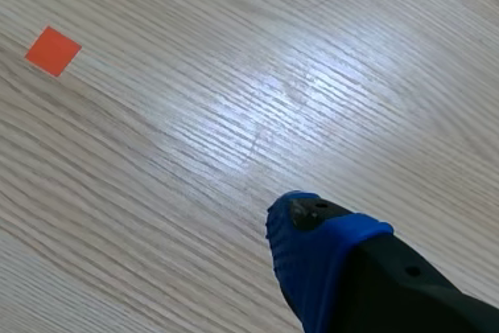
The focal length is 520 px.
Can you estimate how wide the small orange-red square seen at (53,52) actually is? 1.9 cm.
